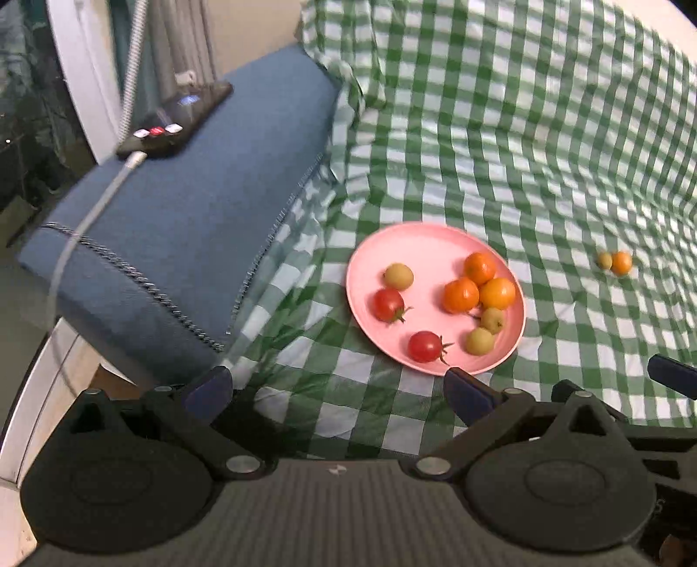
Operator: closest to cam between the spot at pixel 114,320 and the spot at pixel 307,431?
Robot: spot at pixel 114,320
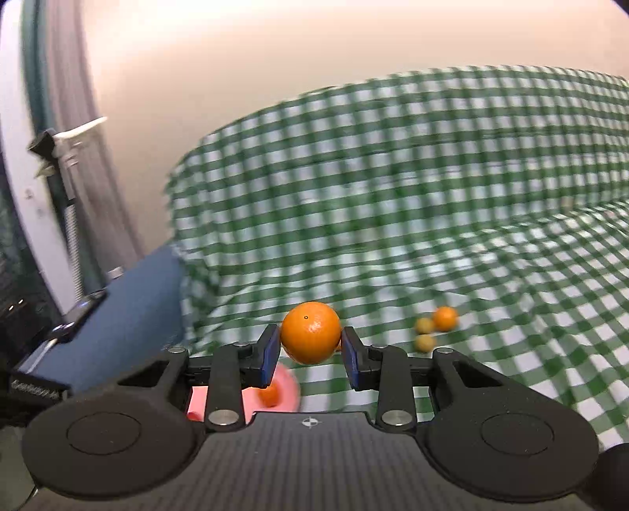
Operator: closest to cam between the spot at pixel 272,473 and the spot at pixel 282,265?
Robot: spot at pixel 272,473
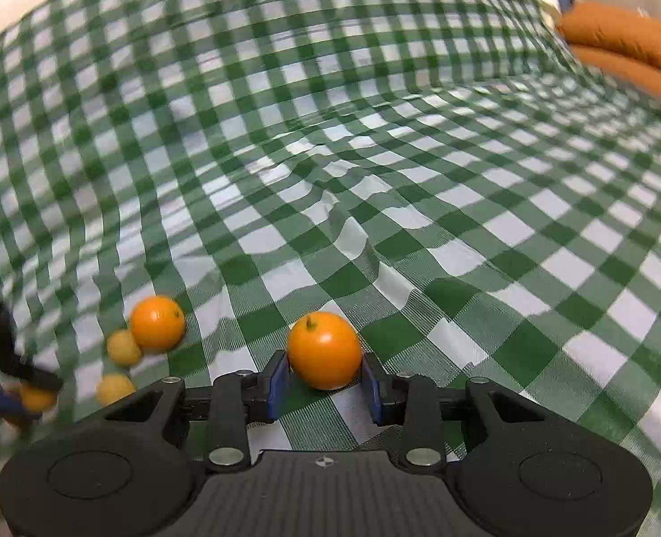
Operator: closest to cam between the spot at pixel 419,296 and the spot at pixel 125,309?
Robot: spot at pixel 419,296
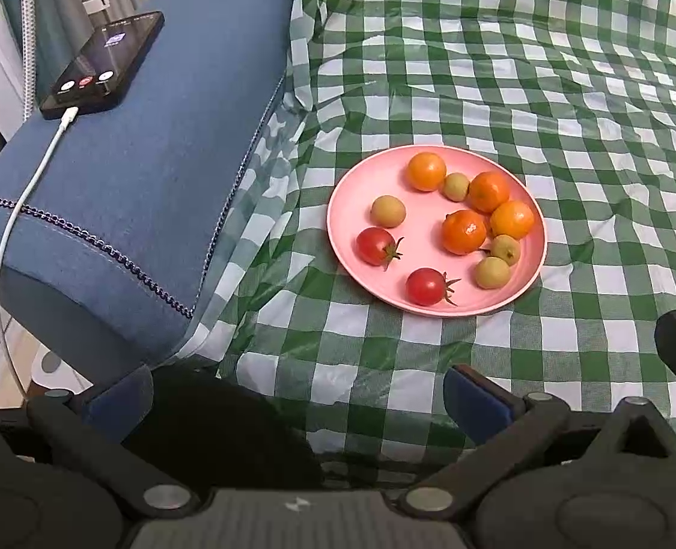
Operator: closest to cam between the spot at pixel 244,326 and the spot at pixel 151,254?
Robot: spot at pixel 151,254
